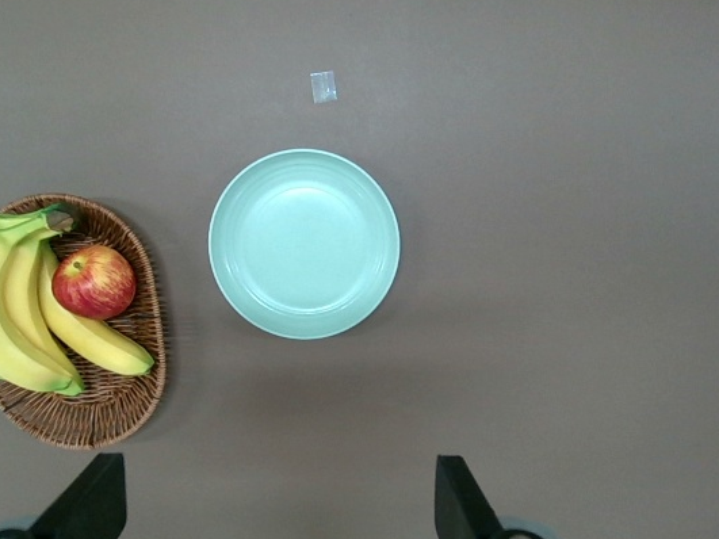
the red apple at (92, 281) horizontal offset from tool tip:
Left: 0.21m.
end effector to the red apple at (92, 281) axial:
0.36m.
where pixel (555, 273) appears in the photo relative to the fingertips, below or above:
Above.
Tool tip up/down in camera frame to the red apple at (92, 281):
Up.
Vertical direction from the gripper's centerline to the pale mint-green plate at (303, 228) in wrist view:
Up.
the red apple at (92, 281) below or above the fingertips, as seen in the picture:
Above.
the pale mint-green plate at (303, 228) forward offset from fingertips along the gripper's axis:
0.40m.
